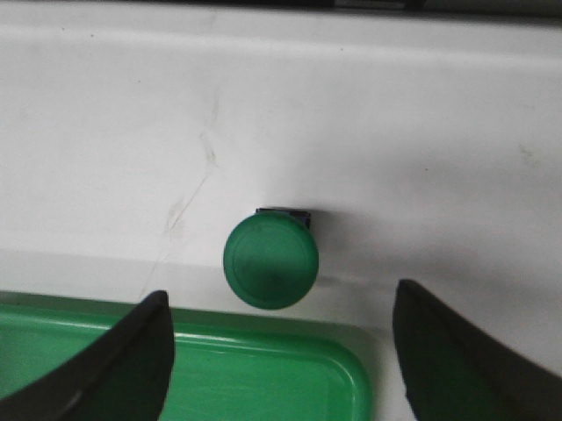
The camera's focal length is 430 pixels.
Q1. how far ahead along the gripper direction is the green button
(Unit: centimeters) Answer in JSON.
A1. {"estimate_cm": 5.4}

